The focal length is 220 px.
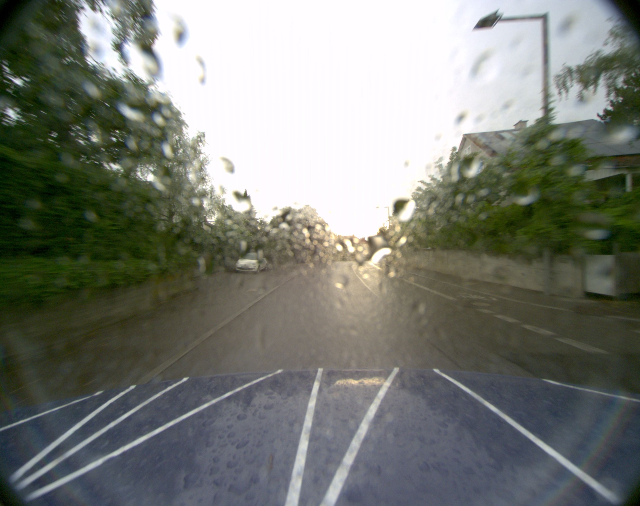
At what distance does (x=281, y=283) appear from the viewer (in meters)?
11.7

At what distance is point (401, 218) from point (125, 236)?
2486cm

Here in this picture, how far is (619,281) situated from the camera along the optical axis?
5372 millimetres

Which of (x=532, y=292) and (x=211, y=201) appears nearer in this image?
(x=532, y=292)

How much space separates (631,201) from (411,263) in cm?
1294

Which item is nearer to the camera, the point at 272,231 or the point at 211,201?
the point at 211,201

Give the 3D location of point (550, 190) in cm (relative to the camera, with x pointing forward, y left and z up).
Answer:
(603, -615, 175)

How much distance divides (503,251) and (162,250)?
12.7 m

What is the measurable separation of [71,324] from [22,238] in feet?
5.81

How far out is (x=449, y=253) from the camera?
12.6m

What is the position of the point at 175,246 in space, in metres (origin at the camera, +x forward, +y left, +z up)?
(8.20, 5.33, 0.33)

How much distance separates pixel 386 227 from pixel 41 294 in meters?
36.2

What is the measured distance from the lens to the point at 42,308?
143 inches

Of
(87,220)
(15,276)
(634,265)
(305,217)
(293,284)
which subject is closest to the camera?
(15,276)

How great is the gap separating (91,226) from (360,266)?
792 inches

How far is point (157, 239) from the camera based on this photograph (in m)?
7.79

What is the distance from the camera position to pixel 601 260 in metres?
5.68

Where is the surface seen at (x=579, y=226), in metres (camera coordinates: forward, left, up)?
(5.78, -6.65, 0.74)

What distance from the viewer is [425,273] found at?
48.4 feet

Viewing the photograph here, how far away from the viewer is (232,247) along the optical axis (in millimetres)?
18150

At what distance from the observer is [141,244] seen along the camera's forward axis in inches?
254

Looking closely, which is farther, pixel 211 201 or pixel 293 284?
pixel 211 201

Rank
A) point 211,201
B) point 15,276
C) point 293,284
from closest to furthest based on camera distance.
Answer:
point 15,276 → point 293,284 → point 211,201
